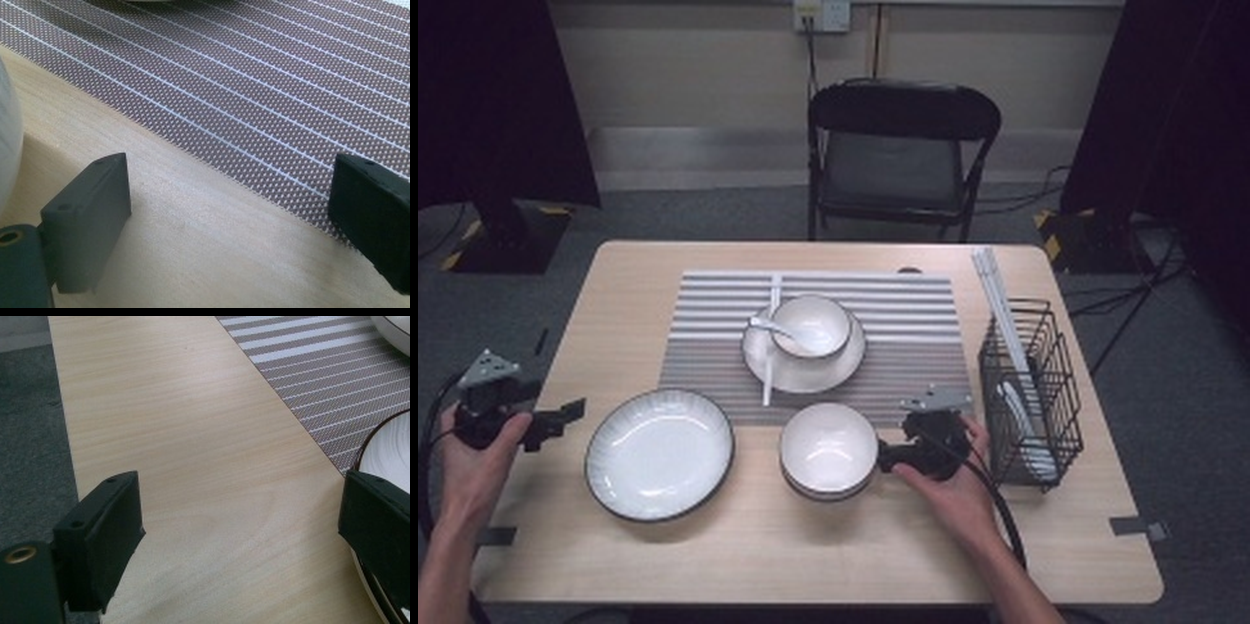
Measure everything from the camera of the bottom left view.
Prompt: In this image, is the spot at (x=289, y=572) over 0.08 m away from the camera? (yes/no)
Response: yes

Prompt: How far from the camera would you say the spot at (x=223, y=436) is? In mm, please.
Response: The depth is 204 mm.

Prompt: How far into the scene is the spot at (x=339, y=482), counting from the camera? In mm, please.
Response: That's 186 mm.

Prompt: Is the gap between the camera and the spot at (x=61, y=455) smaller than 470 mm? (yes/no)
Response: no

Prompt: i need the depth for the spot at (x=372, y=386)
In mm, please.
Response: It's about 243 mm away.

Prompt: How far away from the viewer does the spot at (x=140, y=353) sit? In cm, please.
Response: The depth is 25.6 cm.

